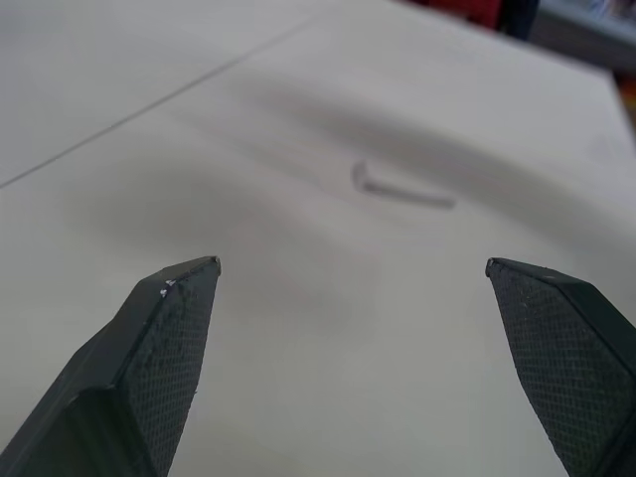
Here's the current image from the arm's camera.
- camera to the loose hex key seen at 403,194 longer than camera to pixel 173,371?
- yep
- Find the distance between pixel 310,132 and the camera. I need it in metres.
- 0.29 m
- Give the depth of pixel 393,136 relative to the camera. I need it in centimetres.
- 32 cm
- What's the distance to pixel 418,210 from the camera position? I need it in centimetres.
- 26 cm
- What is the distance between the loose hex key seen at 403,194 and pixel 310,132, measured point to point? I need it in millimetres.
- 86 mm
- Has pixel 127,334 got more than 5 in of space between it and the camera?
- nope
